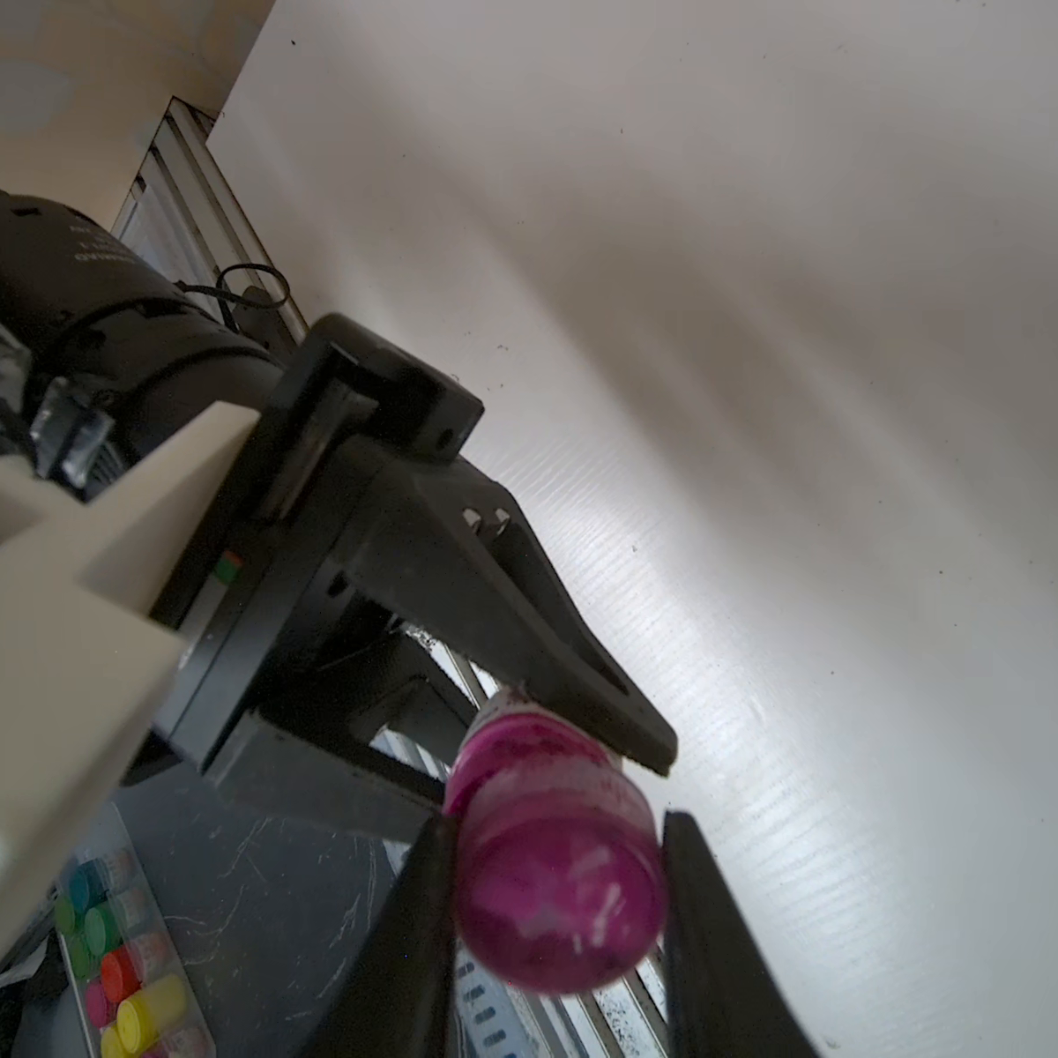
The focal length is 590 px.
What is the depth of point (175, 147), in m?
0.487
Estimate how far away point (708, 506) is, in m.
0.262
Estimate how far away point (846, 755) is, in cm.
23.5
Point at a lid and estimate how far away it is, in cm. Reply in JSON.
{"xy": [121, 982], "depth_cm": 43.7}
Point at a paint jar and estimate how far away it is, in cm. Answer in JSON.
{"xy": [562, 868], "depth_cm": 8.4}
